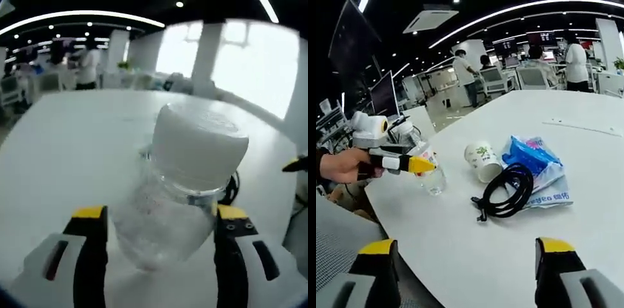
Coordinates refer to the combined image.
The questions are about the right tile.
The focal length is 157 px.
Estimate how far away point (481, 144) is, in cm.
33.9
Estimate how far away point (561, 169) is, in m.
0.255
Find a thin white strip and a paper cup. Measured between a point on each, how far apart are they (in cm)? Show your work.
Thin white strip: at (580, 129), depth ≈ 38.3 cm
Paper cup: at (481, 160), depth ≈ 31.1 cm
Gap across the image ≈ 35.0 cm
Depth gap = 38.3 − 31.1 = 7.2 cm
Straight-line distance = √(gap across the image² + depth gap²) = √(35.0² + 7.2²) = 35.7 cm
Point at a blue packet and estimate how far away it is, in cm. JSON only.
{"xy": [531, 165], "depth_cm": 28.2}
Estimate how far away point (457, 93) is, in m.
4.358
